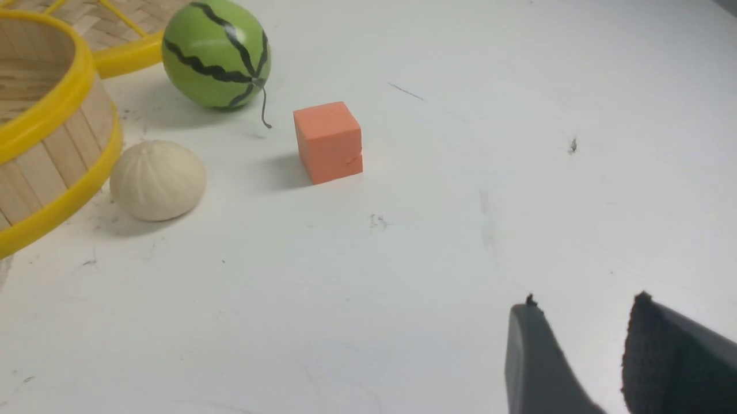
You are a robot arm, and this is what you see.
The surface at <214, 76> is 1.5 inches above the table.
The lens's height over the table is 8.3 inches.
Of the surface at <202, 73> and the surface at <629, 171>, the surface at <629, 171> is lower.
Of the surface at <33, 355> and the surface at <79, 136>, the surface at <79, 136> is higher.
